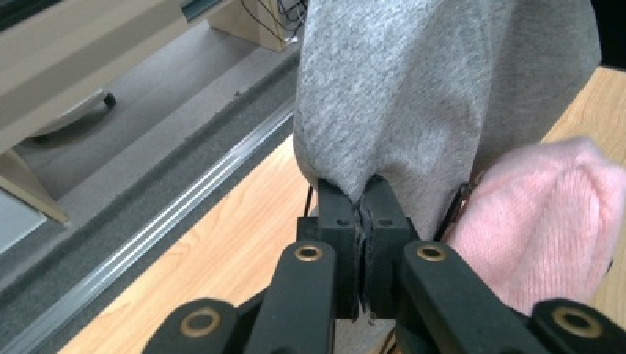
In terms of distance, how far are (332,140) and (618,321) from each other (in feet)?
1.06

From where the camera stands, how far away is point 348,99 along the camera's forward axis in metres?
0.09

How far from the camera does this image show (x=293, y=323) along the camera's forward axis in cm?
5.4

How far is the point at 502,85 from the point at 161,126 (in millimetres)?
1497

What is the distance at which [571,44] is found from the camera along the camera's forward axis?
0.479ft

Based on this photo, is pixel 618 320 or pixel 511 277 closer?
pixel 511 277

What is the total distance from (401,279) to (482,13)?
0.280 feet

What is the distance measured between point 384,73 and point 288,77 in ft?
4.88

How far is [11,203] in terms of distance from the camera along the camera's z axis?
1.07 metres

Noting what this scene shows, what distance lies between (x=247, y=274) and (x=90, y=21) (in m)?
1.07

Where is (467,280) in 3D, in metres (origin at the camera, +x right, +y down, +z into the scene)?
(0.029, 0.019, 0.062)

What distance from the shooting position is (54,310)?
1.03 metres

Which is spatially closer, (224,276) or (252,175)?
(224,276)

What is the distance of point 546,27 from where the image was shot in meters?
0.13

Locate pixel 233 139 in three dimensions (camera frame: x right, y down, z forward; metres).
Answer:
(-0.309, -0.147, 1.333)

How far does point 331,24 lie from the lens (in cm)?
8.5

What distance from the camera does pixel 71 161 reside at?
142.3cm

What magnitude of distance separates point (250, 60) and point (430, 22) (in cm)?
166.0

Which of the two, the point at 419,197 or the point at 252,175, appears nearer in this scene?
the point at 419,197

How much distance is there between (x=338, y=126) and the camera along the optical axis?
0.298 feet

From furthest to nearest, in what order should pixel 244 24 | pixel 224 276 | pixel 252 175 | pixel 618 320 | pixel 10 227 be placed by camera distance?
pixel 244 24
pixel 10 227
pixel 252 175
pixel 224 276
pixel 618 320

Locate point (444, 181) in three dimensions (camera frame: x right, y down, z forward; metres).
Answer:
(0.059, 0.002, 0.153)

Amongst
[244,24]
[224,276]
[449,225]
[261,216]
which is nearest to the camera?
[449,225]
